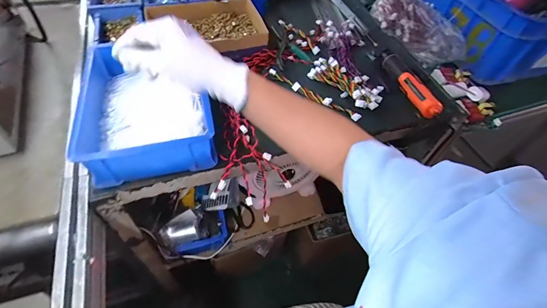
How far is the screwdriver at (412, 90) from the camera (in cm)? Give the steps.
Edges: (383, 54), (436, 115)
Real size across the view ≈ 18.0 cm
Apparent size = √((436 − 383)² + (115 − 54)²) = 81 px
Focal length ≈ 300 px
Depth = focal length × real size / apparent size = 300 × 18.0 / 81 = 66.7 cm
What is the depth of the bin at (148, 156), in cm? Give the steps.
Edges: (67, 154), (217, 154)
Real size across the view ≈ 26.4 cm
Apparent size = 217 − 67 = 150 px
Depth = focal length × real size / apparent size = 300 × 26.4 / 150 = 52.8 cm
